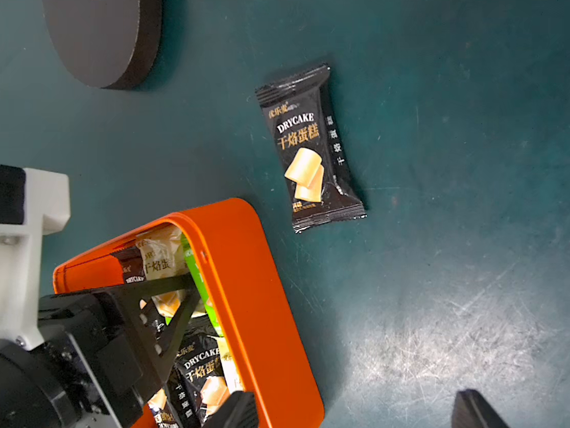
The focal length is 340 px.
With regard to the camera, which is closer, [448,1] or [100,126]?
[448,1]

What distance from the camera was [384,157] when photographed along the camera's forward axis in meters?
0.200

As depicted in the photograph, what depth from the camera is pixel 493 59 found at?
0.517 ft

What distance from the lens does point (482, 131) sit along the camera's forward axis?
16.6cm

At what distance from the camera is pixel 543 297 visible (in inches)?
6.42

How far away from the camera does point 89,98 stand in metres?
0.354

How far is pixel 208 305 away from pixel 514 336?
8.19 inches

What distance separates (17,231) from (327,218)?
0.164 metres

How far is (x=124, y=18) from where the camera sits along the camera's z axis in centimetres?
27.9

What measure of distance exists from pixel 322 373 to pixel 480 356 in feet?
0.385

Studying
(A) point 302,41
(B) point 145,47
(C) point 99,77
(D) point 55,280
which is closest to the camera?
(A) point 302,41

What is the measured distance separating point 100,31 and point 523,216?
32.4 centimetres

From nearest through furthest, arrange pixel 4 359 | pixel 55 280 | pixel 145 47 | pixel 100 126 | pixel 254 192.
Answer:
pixel 4 359, pixel 254 192, pixel 145 47, pixel 55 280, pixel 100 126

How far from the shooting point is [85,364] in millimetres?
190

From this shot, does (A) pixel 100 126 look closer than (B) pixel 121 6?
No

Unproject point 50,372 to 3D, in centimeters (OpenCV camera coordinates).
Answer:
(-11.2, 7.3, 18.8)

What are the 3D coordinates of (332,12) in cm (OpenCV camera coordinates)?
(3.0, -11.1, 20.4)

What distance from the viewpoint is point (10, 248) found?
0.204 m

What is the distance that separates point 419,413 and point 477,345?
0.065m

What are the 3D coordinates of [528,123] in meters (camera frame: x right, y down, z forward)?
(0.121, -0.042, 0.153)

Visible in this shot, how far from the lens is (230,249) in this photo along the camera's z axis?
9.38 inches

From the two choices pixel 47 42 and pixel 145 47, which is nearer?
pixel 145 47

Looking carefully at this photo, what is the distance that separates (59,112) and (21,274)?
0.780 feet
